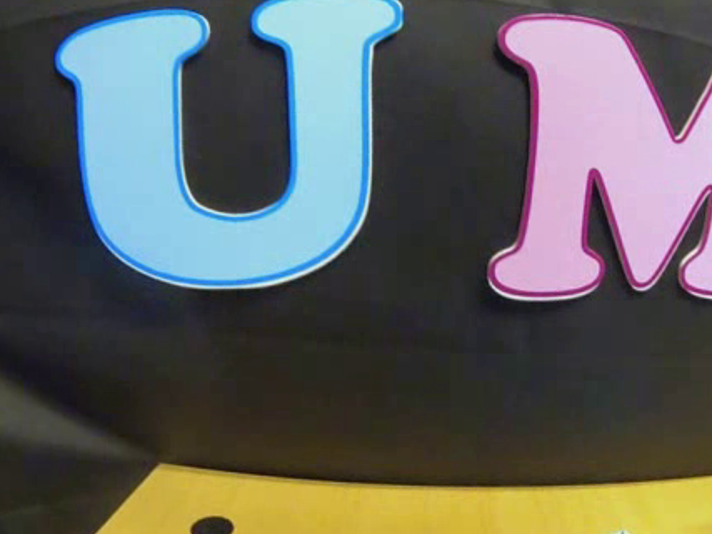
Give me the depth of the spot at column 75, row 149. roughly 48.1 cm
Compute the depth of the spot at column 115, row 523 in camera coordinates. roughly 55.1 cm
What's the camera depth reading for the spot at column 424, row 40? roughly 43.8 cm
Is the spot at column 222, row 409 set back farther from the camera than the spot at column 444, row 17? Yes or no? yes
